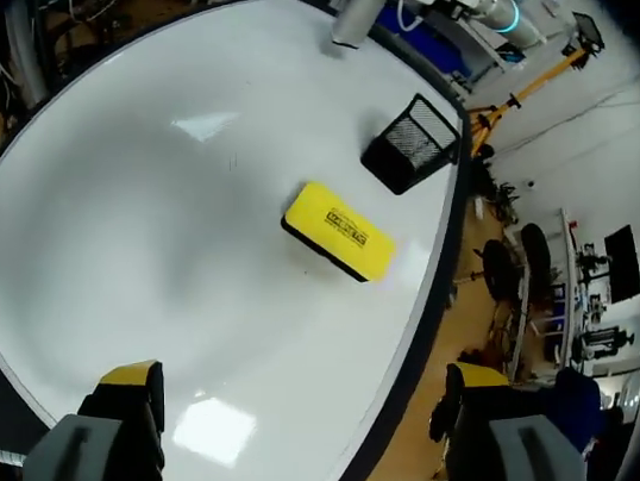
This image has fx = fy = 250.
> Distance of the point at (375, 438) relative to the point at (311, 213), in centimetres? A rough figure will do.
approximately 26 centimetres
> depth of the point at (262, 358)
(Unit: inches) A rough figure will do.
approximately 8 inches
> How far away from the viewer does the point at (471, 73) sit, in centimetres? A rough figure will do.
approximately 136 centimetres
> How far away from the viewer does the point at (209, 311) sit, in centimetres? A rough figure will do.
approximately 19 centimetres
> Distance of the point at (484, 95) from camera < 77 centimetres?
no
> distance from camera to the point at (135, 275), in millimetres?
approximately 169 millimetres
